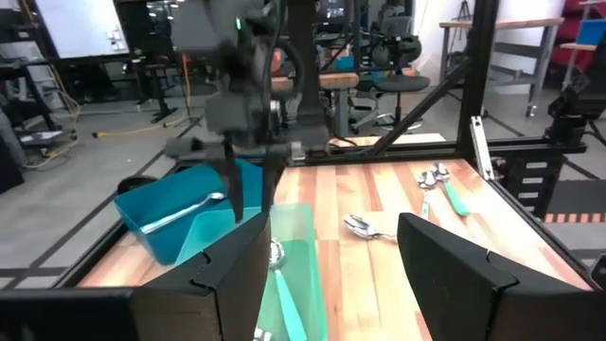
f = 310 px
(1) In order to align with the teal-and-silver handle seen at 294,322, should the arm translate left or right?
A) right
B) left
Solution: B) left
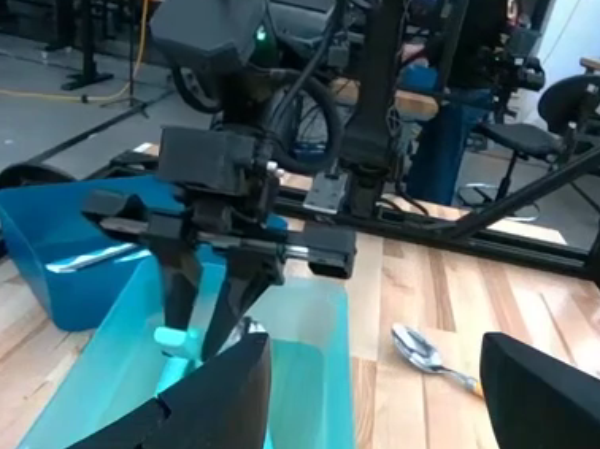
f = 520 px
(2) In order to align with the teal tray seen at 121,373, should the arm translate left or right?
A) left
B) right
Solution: A) left
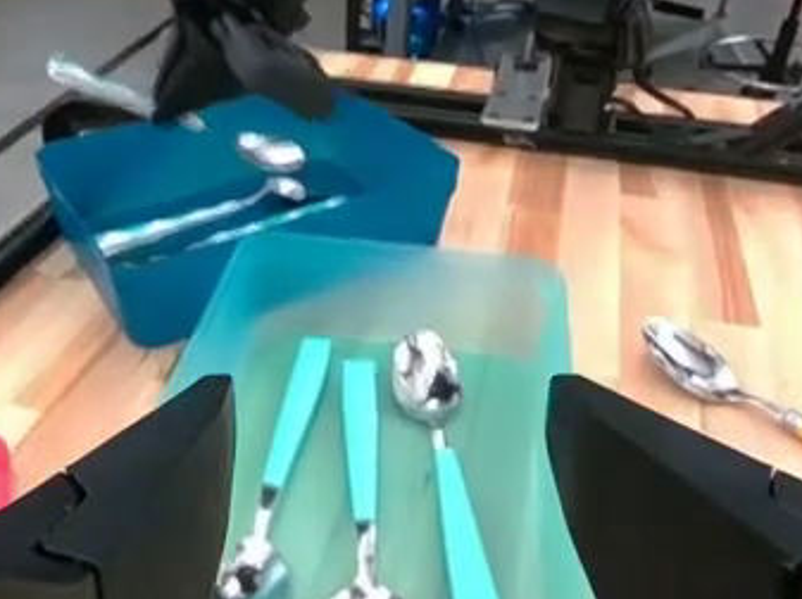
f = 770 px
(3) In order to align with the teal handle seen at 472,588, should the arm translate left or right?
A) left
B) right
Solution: B) right
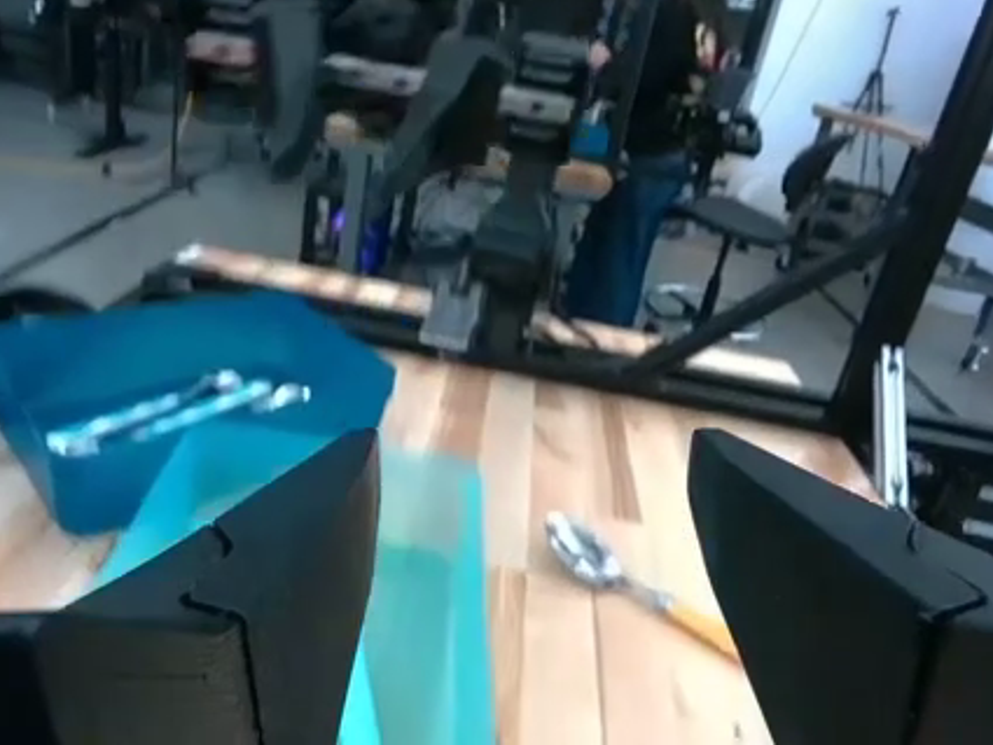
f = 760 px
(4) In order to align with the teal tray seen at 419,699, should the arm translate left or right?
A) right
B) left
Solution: B) left
